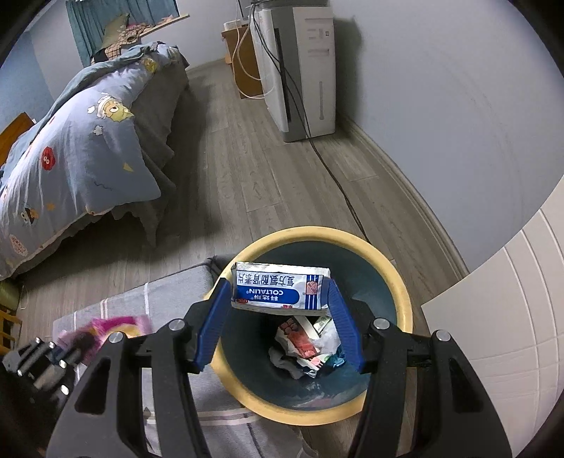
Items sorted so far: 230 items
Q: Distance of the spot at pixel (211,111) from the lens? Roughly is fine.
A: 118cm
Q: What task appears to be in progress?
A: The gripper appears to be dropping a small box into a waste bin.
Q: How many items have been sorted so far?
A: A total of 230 items have been sorted so far.
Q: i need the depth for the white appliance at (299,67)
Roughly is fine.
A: 60cm
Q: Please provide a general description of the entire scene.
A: The photo shows a bedroom with a grey wood-look floor, a bed under a patterned cover and a tall white appliance near the wall. In the foreground, two blue gripper fingers hold a small blue-and-white box above a round container with a tan rim that already holds some discarded items. A second gripper holding something pink is partly visible at the lower left.
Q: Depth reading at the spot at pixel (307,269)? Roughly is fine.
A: 12cm
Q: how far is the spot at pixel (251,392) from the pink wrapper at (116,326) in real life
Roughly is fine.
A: 27cm
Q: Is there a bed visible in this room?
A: Yes, a bed is visible in the room.
